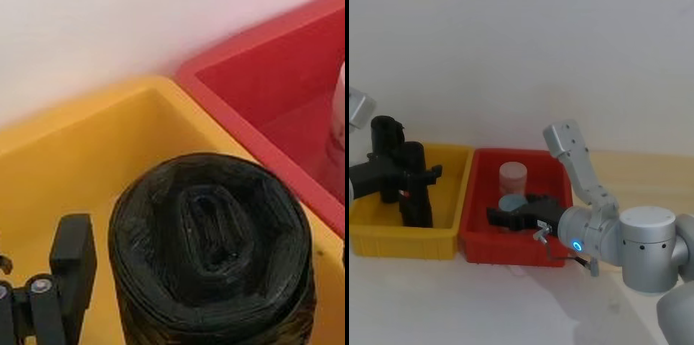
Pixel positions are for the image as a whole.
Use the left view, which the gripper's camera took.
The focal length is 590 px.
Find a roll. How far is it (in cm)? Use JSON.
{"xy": [208, 260], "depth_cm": 11.8}
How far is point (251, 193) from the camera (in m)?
0.130
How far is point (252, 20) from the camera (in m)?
0.339
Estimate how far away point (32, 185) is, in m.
0.286
